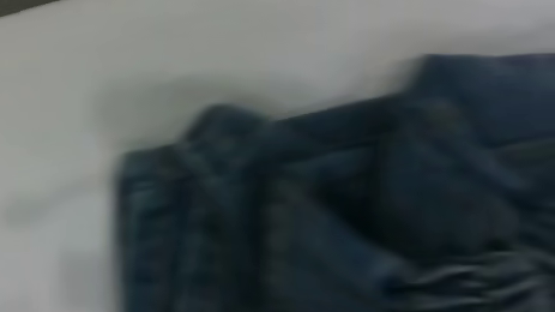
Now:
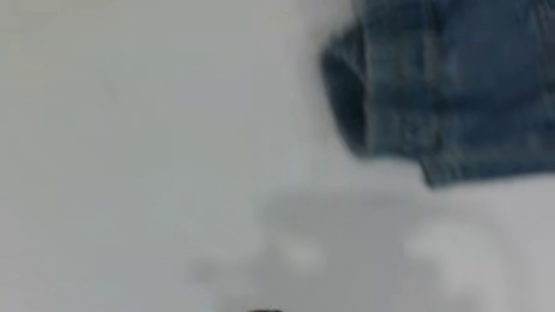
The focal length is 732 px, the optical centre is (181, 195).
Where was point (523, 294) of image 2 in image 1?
out of view
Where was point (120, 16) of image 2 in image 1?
[32, 305]
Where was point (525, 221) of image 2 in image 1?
out of view
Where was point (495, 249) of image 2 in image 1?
out of view
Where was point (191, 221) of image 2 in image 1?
out of view
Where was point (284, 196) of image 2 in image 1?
out of view
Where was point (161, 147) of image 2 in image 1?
out of view
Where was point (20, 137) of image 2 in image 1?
out of view
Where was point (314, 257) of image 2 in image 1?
out of view
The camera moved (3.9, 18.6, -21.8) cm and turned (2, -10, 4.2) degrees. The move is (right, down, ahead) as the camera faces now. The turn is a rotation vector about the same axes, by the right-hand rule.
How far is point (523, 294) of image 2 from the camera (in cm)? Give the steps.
Match in image 1: out of view, so can't triangulate
Depth by eye ≈ 44.0 cm
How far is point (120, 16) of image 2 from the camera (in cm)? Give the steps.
Match in image 1: (32, 305)
Lens distortion: small
With the camera's turn undone = (32, 305) rotated by (-2, 10, -4.2) degrees = (170, 335)
Parallax in y = 335 - 16 = 319 px
Pixels from centre = 335 - 195 = 140 px
Depth = (focal length × move down - pixels from centre × move ahead) / parallax = (732 × 18.6 - 140 × (-21.8)) / 319 = (13615.2 - (-3052)) / 319 = 16667.2 / 319 = 52.2 cm
